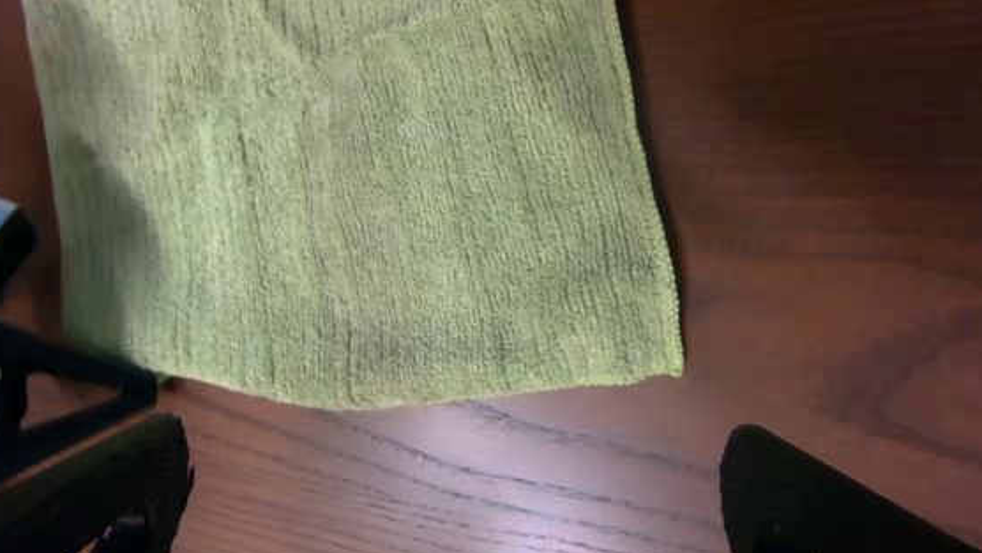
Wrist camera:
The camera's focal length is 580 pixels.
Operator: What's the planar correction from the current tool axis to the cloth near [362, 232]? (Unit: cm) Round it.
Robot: 4 left, then 2 down
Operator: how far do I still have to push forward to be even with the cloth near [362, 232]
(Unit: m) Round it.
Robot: 0.16
